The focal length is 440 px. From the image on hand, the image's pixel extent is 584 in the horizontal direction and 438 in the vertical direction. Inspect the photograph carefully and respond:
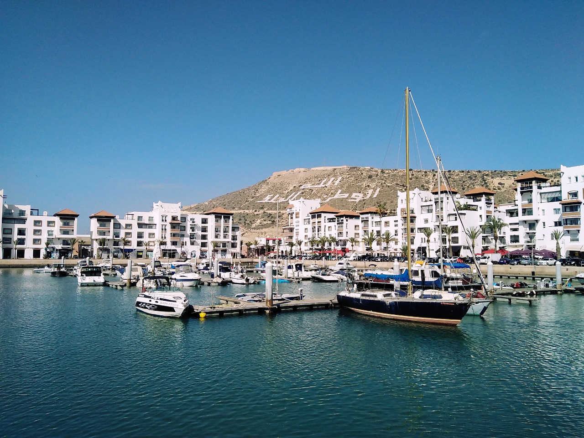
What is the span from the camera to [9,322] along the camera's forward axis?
1577 inches

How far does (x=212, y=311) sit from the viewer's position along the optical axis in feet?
140

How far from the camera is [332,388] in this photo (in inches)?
922

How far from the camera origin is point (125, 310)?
4731cm

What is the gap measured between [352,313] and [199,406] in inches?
1055

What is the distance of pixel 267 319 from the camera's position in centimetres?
4234

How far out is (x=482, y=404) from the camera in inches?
836

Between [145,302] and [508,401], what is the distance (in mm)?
33582

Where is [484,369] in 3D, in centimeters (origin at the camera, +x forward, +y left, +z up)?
(2670, -1175, -921)

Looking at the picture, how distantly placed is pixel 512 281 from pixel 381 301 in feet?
155

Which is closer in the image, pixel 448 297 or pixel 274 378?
pixel 274 378

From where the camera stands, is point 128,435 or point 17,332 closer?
point 128,435

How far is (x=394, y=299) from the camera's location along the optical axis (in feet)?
135

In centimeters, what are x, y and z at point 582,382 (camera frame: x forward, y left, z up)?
(2439, -1620, -910)

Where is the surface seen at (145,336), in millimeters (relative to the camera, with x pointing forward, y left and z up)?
(34969, 11733, -9434)

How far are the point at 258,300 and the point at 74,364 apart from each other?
82.1 feet

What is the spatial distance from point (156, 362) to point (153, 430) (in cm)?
992

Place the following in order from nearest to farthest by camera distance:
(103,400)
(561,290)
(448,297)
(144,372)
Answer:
(103,400) → (144,372) → (448,297) → (561,290)

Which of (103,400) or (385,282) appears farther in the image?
(385,282)

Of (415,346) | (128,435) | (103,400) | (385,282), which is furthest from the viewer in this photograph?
(385,282)

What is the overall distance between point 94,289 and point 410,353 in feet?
178

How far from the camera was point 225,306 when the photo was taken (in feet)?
144

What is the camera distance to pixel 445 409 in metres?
20.8
